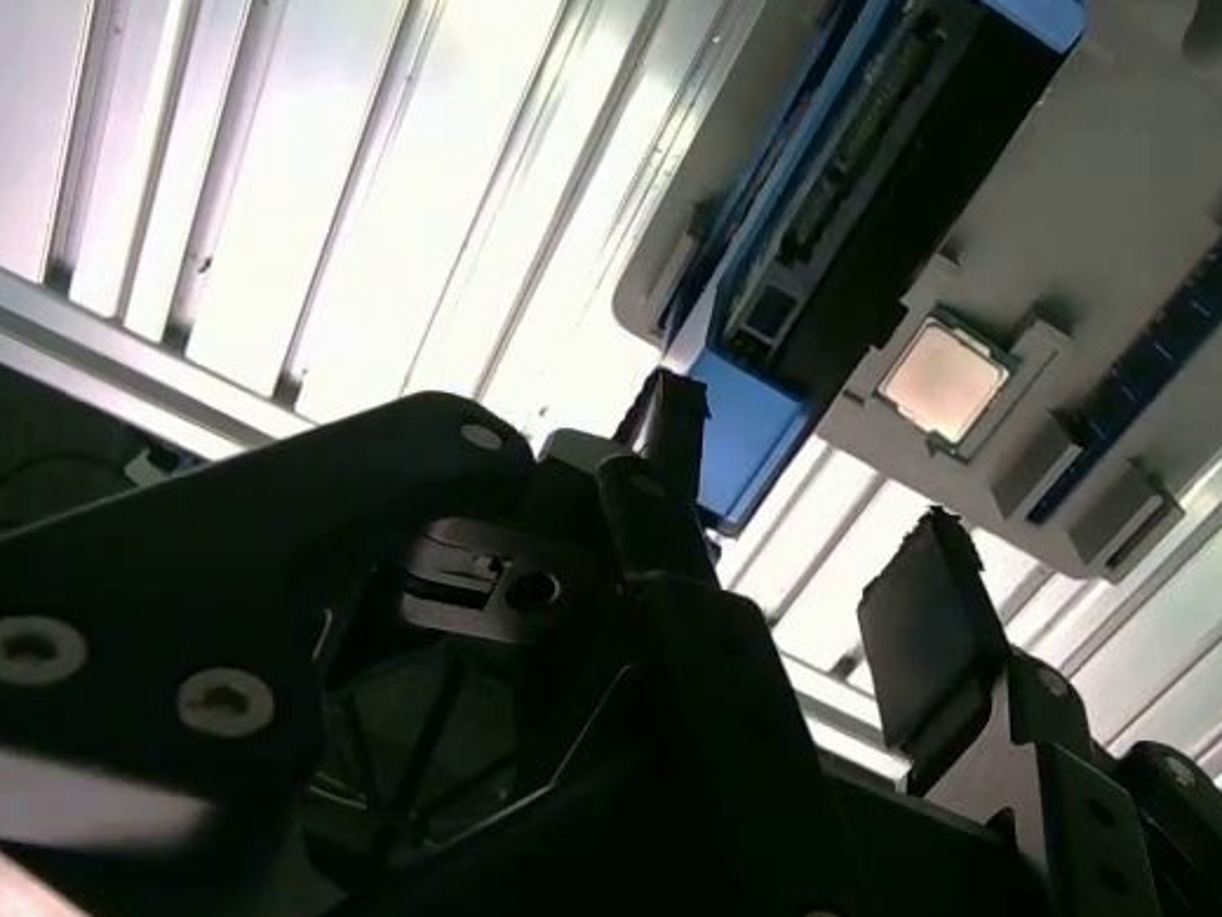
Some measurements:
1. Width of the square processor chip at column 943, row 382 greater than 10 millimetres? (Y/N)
Y
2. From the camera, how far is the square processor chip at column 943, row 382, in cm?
~30.6 centimetres
